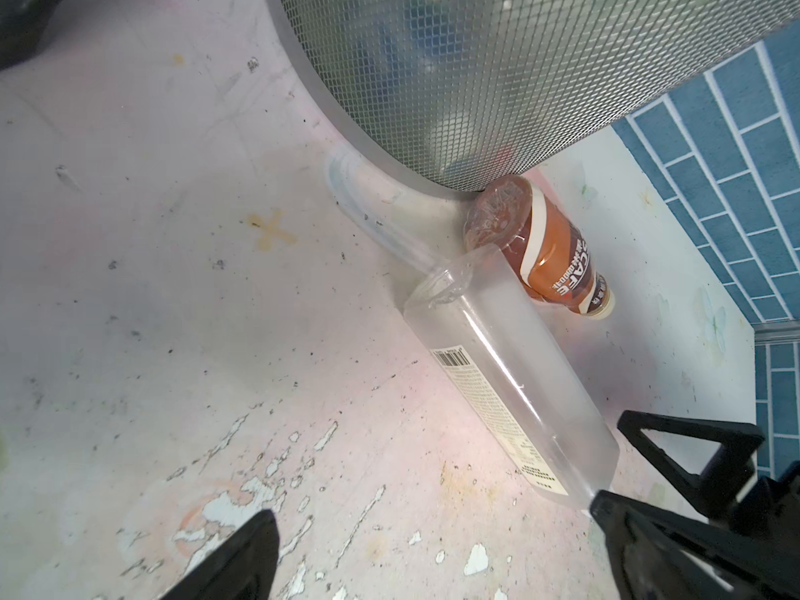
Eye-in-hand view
Measured sideways from the fingers, the position of the brown bottle at x=515, y=219 is 4.7 cm right.
The axial distance from the jaws to the brown bottle at x=515, y=219 is 14.7 cm.
In the wrist camera image, pointing straight at the brown bottle at x=515, y=219 requires the gripper to move up.
